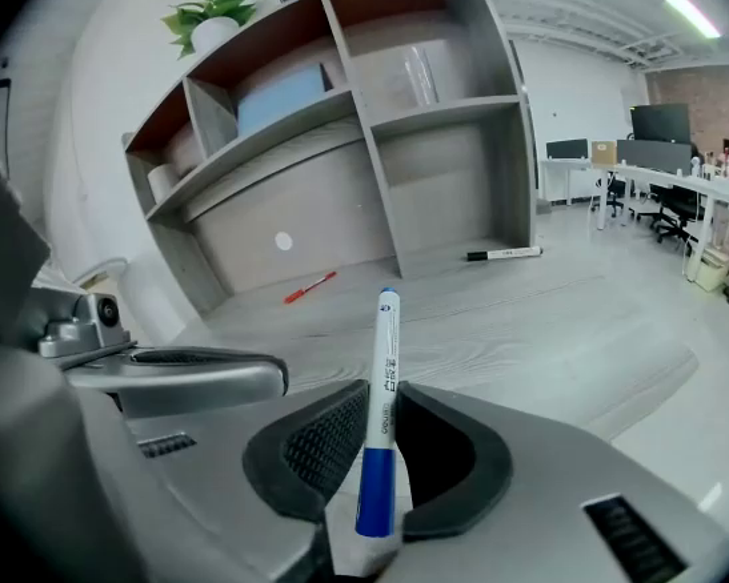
(1) What's the depth of the blue-and-white marker at x=384, y=352 in this frame? Roughly is fine. Reply in plain English.
Solution: In camera coordinates, the blue-and-white marker at x=384, y=352 has a depth of 12 cm.
(2) Tell me which of the point at x=435, y=242 and the point at x=537, y=358 is more distant from the lens. Reply in plain English.
Solution: Checking the point at x=435, y=242 against the point at x=537, y=358, the farther from the camera turns out to be the point at x=435, y=242.
(3) what is distance of the point at x=268, y=388 to the camera
Roughly is fine. Reply in plain English.
Solution: The depth at the point at x=268, y=388 is 9 cm.
(4) How far from the camera would you say the point at x=267, y=321 is? Roughly is fine. Reply in plain English.
Solution: The point at x=267, y=321 has a depth from the camera of 40 cm.
(5) In terms of depth, which comes first from the camera: the point at x=341, y=109 or the point at x=404, y=145? Reply in plain English.
Solution: Checking the point at x=341, y=109 against the point at x=404, y=145, the one with less depth is the point at x=341, y=109.
(6) At what distance from the camera does the point at x=519, y=337 appear? Roughly is fine. Reply in plain English.
Solution: The point at x=519, y=337 is at a depth of 18 cm.
